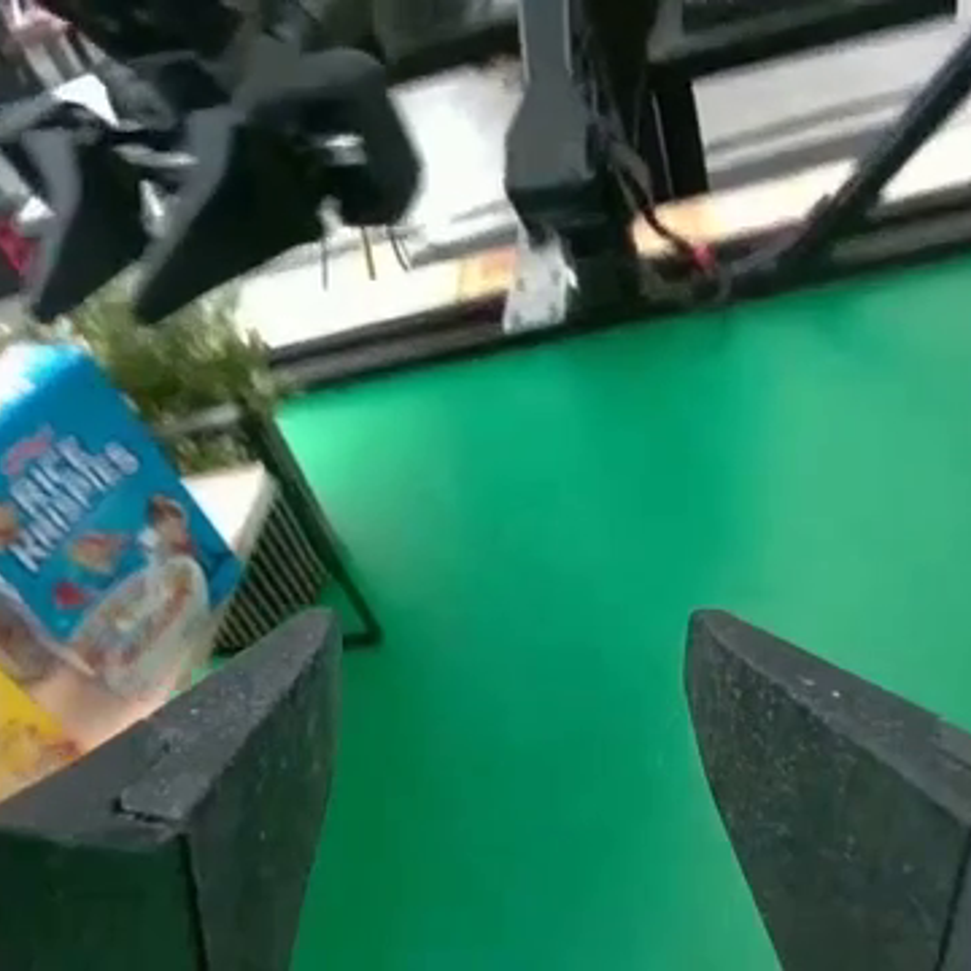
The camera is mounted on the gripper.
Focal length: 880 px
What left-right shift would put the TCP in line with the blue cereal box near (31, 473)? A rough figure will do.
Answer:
Left 15 centimetres
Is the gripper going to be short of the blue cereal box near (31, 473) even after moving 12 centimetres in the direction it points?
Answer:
Yes
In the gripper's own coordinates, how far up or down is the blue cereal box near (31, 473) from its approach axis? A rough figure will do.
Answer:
Down 4 centimetres
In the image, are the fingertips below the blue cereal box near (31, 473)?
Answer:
Yes
